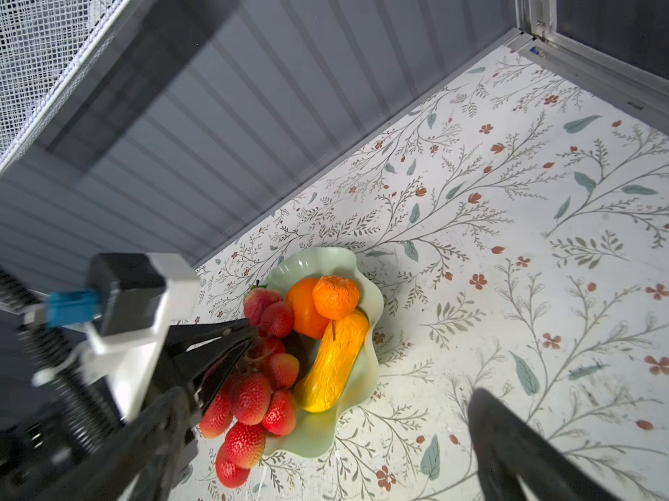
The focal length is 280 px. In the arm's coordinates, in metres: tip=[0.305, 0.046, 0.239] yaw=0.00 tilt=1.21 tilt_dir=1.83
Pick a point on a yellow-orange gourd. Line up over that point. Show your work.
Yellow-orange gourd: at (316, 392)
Spot straight below the gripper: (472, 447)
Offset right in the picture: about -0.137 m
Offset up in the picture: about 0.051 m
Picture right, in the arm's axes = (cos(yaw), sin(yaw)) = (cos(0.00), sin(0.00)) = (1.000, 0.000)
Picture up, in the arm's axes = (-sin(yaw), cos(yaw)) = (0.000, 1.000)
Move = offset right * picture right + offset up * picture up = -0.137 * (1.000, 0.000) + 0.051 * (0.000, 1.000) = (-0.137, 0.051) m
New position = tip + move = (0.305, 0.046) + (-0.137, 0.051) = (0.168, 0.097) m
Distance to move = sqrt((-0.137)^2 + 0.051^2) = 0.146 m
Already lined up (within 0.02 m)? 0.146 >= 0.02, so no
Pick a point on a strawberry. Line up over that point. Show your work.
Strawberry: at (249, 395)
Spot straight below the gripper: (472, 447)
Offset right in the picture: about -0.154 m
Offset up in the picture: about 0.037 m
Picture right, in the arm's axes = (cos(yaw), sin(yaw)) = (cos(0.00), sin(0.00)) = (1.000, 0.000)
Picture up, in the arm's axes = (-sin(yaw), cos(yaw)) = (0.000, 1.000)
Move = offset right * picture right + offset up * picture up = -0.154 * (1.000, 0.000) + 0.037 * (0.000, 1.000) = (-0.154, 0.037) m
New position = tip + move = (0.305, 0.046) + (-0.154, 0.037) = (0.151, 0.083) m
Distance to move = sqrt((-0.154)^2 + 0.037^2) = 0.158 m
Already lined up (within 0.02 m)? 0.158 >= 0.02, so no
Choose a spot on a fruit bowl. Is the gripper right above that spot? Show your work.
Fruit bowl: at (316, 261)
Spot straight below the gripper: (472, 447)
Offset right in the picture: about -0.130 m
Offset up in the picture: about 0.201 m
Picture right, in the arm's axes = (cos(yaw), sin(yaw)) = (cos(0.00), sin(0.00)) = (1.000, 0.000)
Picture up, in the arm's axes = (-sin(yaw), cos(yaw)) = (0.000, 1.000)
Move = offset right * picture right + offset up * picture up = -0.130 * (1.000, 0.000) + 0.201 * (0.000, 1.000) = (-0.130, 0.201) m
New position = tip + move = (0.305, 0.046) + (-0.130, 0.201) = (0.175, 0.247) m
Distance to move = sqrt((-0.130)^2 + 0.201^2) = 0.239 m
Lined up (within 0.02 m)? 0.239 >= 0.02, so no
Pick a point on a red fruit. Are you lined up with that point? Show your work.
Red fruit: at (244, 444)
Spot straight below the gripper: (472, 447)
Offset right in the picture: about -0.176 m
Offset up in the picture: about 0.005 m
Picture right, in the arm's axes = (cos(yaw), sin(yaw)) = (cos(0.00), sin(0.00)) = (1.000, 0.000)
Picture up, in the arm's axes = (-sin(yaw), cos(yaw)) = (0.000, 1.000)
Move = offset right * picture right + offset up * picture up = -0.176 * (1.000, 0.000) + 0.005 * (0.000, 1.000) = (-0.176, 0.005) m
New position = tip + move = (0.305, 0.046) + (-0.176, 0.005) = (0.129, 0.051) m
Distance to move = sqrt((-0.176)^2 + 0.005^2) = 0.176 m
Lined up (within 0.02 m)? 0.176 >= 0.02, so no
